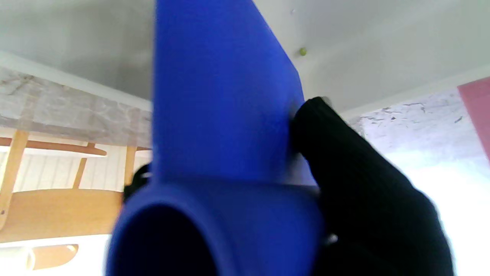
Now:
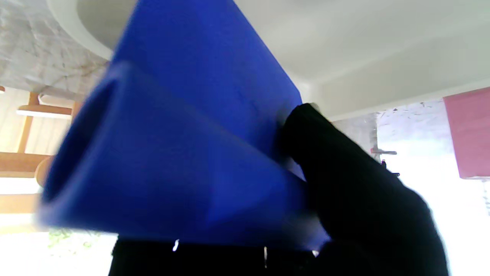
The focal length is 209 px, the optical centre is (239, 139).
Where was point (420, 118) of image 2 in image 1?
[420, 126]
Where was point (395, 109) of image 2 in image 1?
[393, 117]
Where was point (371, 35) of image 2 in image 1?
[372, 14]
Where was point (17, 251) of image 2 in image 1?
out of view
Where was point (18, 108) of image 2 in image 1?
out of view
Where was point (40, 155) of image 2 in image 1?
out of view
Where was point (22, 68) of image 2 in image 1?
out of view
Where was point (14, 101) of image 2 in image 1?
out of view
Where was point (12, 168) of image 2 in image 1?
out of view
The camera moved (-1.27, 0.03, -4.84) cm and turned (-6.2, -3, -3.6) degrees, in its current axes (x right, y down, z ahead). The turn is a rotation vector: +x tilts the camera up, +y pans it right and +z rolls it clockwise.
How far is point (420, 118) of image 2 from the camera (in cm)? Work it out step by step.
Same point in image 1: (420, 126)
Lens distortion: small
Corrected for the turn = (420, 126) rotated by (6.2, 3, 3.6) degrees = (443, 114)
Shift in x = 443 − 420 = 23 px
Pixels from centre = 443 − 239 = 204 px
Depth = (focal length × move right − pixels from centre × move ahead) / shift = (209 × (-1.27) − 204 × (-4.84)) / 23 = (-265.43 − (-987.36)) / 23 = 721.93 / 23 = 31.4 cm
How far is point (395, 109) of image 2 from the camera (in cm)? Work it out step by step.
Same point in image 1: (393, 117)
Lens distortion: small
Corrected for the turn = (393, 117) rotated by (6.2, 3, 3.6) degrees = (415, 103)
Shift in x = 415 − 395 = 20 px
Pixels from centre = 415 − 239 = 176 px
Depth = (focal length × move right − pixels from centre × move ahead) / shift = (209 × (-1.27) − 176 × (-4.84)) / 20 = (-265.43 − (-851.84)) / 20 = 586.41 / 20 = 29.3 cm
